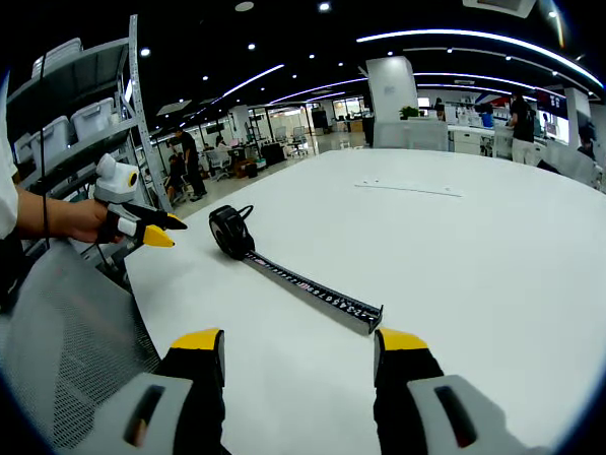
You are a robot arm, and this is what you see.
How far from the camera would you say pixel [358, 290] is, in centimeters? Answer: 24.3
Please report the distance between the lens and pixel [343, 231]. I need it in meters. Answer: 0.375
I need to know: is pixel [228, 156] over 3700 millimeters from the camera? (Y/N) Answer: Y
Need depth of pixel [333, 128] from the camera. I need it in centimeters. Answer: 541.9
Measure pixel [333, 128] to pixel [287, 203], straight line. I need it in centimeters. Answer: 562.0
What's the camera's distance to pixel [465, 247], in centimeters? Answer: 25.7
